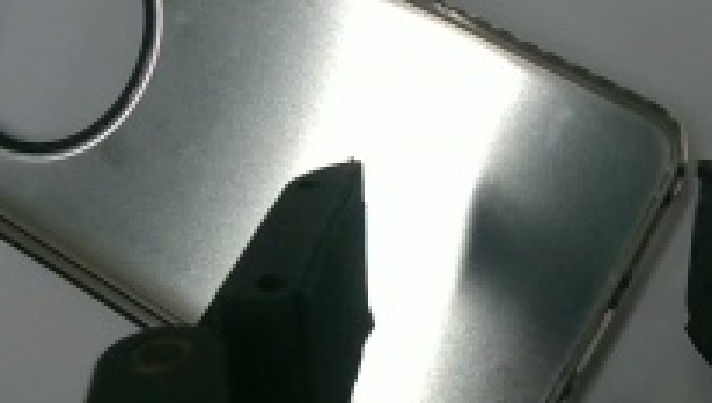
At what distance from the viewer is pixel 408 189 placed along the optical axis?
0.468ft

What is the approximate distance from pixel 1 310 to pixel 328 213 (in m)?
0.118

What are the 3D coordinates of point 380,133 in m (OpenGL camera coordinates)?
(0.005, 0.013, -0.145)

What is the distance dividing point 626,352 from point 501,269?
26 mm

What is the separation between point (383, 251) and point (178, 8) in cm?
6.7

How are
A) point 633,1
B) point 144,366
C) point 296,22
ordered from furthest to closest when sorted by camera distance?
point 296,22 > point 633,1 > point 144,366

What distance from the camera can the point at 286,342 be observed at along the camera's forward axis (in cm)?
7.1

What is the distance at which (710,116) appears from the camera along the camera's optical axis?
0.122 meters

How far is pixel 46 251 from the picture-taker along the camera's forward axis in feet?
0.566

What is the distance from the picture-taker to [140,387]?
65 millimetres

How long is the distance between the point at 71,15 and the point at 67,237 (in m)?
0.048

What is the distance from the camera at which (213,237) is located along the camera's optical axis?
0.518 feet

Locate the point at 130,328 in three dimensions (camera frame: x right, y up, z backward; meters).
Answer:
(-0.046, -0.026, -0.165)

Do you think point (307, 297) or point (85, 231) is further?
point (85, 231)

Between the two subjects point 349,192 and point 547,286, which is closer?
point 349,192

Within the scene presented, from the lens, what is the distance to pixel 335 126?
0.148 meters

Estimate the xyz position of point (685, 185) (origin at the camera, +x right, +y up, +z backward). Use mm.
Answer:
(57, 3, -124)

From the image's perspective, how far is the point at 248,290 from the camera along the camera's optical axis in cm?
7.2

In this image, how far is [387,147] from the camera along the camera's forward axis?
0.144m

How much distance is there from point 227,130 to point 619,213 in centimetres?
7.9

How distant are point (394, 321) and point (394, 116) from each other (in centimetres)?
3.9

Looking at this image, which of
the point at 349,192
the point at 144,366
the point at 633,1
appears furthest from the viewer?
the point at 633,1

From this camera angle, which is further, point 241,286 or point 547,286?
point 547,286
